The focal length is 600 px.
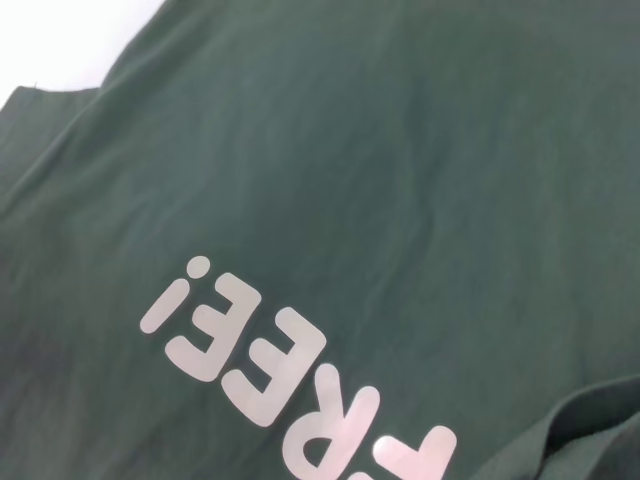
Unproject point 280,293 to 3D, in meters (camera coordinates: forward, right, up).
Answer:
(0.313, -0.023, -0.026)

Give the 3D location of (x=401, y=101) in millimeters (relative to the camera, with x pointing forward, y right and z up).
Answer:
(356, 44, 83)

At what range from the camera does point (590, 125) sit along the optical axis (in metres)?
0.316

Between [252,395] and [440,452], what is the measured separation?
0.302 ft

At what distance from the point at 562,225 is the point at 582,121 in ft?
0.208

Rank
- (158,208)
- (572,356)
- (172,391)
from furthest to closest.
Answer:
(158,208), (172,391), (572,356)

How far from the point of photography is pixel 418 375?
0.900 feet

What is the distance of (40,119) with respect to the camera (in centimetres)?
43.9

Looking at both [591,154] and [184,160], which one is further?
[184,160]

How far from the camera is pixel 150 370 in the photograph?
31.3 centimetres

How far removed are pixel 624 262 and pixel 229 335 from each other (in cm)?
19.1

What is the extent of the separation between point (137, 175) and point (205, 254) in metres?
0.082

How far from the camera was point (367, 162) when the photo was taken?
34.1cm

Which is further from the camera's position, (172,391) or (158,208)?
(158,208)

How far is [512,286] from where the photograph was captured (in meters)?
0.285

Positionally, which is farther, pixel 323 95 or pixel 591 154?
pixel 323 95

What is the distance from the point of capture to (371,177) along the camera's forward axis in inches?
13.21

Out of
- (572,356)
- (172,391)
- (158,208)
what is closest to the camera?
(572,356)

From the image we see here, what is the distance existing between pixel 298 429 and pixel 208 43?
0.907 ft

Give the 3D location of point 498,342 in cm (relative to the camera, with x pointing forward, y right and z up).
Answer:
(27.3, 7.7, -4.5)

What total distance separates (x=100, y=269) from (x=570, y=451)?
0.260m

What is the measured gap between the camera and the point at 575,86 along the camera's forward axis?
1.083 feet

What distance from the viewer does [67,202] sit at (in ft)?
1.250
